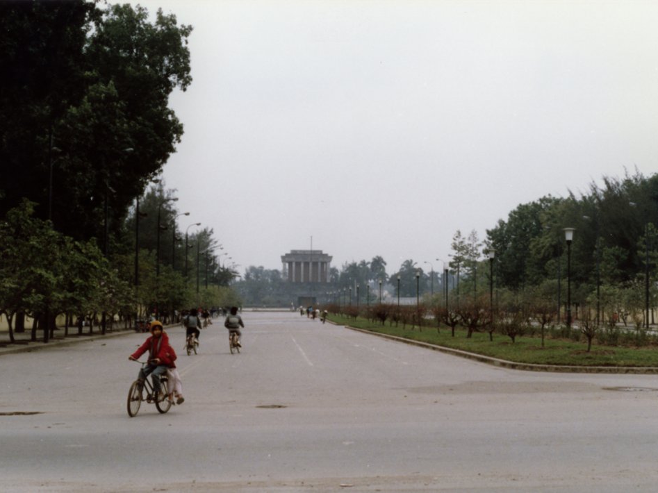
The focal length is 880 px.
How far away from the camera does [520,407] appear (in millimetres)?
15046

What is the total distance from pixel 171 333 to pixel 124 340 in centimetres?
1160

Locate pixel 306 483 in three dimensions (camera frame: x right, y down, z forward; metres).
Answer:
(-0.22, 2.30, 8.55)

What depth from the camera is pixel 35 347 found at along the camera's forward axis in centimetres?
3691

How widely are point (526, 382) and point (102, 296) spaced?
112ft

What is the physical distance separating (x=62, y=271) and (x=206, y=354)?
30.9 feet

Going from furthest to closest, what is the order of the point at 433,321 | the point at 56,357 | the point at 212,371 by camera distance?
the point at 433,321, the point at 56,357, the point at 212,371

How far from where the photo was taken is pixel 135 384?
14189 millimetres

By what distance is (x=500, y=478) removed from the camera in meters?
8.73

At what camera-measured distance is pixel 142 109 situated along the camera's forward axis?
52629 mm

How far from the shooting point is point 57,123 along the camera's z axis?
139 ft

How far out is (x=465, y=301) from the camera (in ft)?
229

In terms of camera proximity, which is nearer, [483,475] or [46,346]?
[483,475]

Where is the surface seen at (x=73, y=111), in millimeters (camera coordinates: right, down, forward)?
(-12558, -6655, 43505)

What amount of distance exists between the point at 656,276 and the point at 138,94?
5011 cm

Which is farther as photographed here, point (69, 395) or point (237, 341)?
point (237, 341)

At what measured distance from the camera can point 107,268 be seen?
50724 mm

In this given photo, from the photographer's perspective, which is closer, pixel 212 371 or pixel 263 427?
pixel 263 427

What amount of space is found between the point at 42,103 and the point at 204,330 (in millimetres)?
33438

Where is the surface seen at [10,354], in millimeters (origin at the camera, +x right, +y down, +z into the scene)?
(-11833, 4018, 32848)

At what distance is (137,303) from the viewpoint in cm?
6001

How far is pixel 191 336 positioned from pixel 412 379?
14109mm

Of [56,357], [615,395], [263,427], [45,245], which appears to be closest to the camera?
[263,427]
